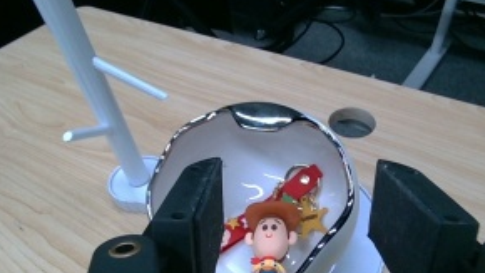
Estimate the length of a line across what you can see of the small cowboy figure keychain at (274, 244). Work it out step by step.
True span ≈ 3.2 cm
Opposite edges: (246, 244), (293, 244)
Span in the image = 293 − 246 = 47 px
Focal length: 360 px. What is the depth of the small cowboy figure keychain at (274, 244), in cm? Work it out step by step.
Distance from the camera = focal length × true span / span in the image = 360 × 3.2 / 47 = 24.5 cm
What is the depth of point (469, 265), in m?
0.073
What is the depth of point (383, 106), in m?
0.402
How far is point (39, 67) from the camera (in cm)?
51.3
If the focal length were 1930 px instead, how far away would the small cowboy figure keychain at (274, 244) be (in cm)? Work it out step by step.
Distance from the camera = focal length × true span / span in the image = 1930 × 3.2 / 47 = 131.4 cm
